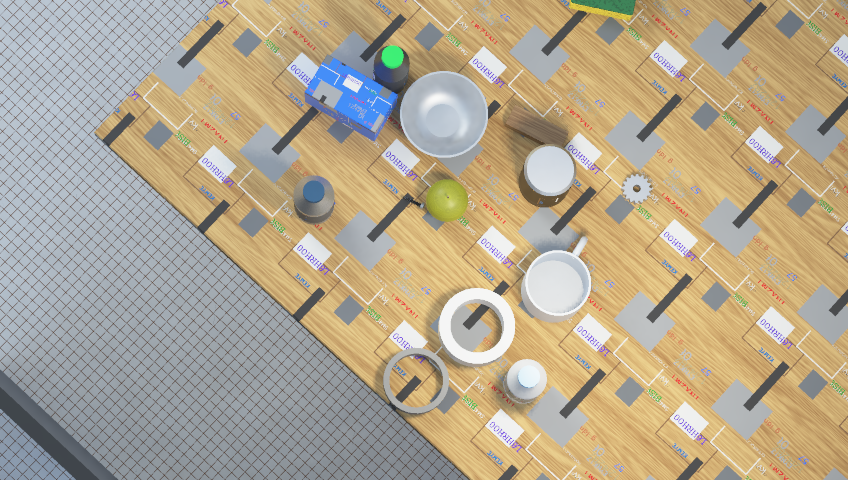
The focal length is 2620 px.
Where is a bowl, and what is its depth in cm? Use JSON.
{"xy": [444, 114], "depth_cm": 377.0}
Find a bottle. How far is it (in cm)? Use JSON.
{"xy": [313, 199], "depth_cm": 362.8}
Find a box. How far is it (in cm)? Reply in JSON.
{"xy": [350, 97], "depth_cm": 370.0}
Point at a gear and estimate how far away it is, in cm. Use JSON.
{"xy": [640, 185], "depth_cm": 375.2}
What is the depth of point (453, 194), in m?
3.702
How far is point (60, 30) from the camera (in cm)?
469.0
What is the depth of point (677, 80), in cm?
379.4
